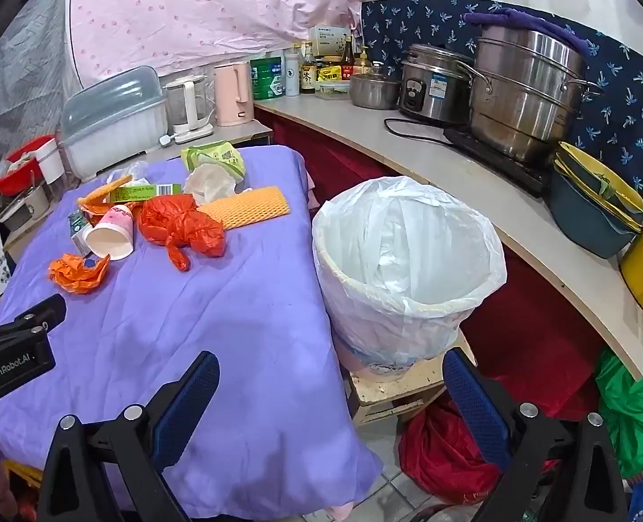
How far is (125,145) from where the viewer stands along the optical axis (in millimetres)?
668

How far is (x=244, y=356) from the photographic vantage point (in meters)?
0.250

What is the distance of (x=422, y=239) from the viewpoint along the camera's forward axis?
0.454 m

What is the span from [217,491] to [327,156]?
0.809 meters

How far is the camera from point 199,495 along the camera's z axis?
148 mm

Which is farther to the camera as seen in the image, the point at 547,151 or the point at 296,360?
the point at 547,151

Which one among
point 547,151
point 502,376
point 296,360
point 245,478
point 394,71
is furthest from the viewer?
point 394,71

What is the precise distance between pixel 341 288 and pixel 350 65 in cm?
115.0

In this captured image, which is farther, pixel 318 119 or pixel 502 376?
pixel 318 119

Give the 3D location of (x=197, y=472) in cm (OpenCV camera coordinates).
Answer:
(-10.8, 17.5, 16.3)

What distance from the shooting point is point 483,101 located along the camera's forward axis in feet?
1.466

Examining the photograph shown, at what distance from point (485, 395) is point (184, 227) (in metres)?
0.348

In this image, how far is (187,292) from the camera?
0.992 feet

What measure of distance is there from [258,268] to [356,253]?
0.654 ft

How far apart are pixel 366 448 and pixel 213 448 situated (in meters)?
0.148

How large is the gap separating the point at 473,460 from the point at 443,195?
2.180ft

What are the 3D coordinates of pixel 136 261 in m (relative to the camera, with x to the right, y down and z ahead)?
(-0.269, -0.004, 0.335)

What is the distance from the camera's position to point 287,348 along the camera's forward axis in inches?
10.24

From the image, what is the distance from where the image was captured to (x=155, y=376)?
222mm

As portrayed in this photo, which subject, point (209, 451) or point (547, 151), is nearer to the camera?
point (209, 451)

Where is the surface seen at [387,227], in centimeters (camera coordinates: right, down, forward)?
(11.3, -5.8, 46.2)

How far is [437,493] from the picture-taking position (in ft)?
1.817

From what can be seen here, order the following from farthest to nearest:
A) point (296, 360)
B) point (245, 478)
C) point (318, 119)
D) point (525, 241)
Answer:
1. point (318, 119)
2. point (525, 241)
3. point (296, 360)
4. point (245, 478)
